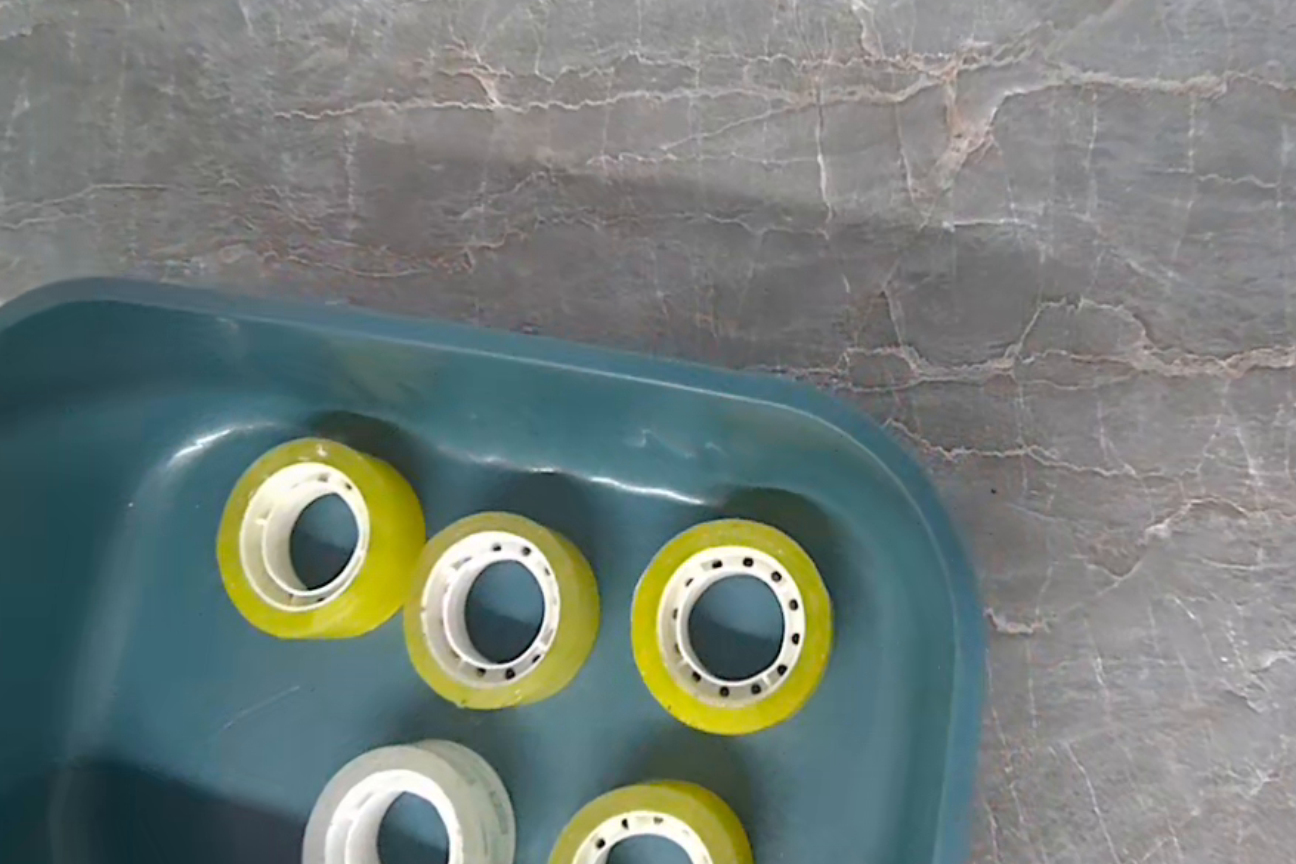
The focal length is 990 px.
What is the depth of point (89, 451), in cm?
26.7
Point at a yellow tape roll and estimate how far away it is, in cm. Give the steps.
Pixel: (306, 471)
Opposite edges: (224, 517), (413, 566)
Apparent span = √((413 − 224)² + (566 − 517)²) = 195 px
True span ≈ 5.0 cm
Distance from the camera = focal length × true span / apparent span = 990 × 5.0 / 195 = 25.4 cm
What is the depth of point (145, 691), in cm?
26.8
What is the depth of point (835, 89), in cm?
27.4
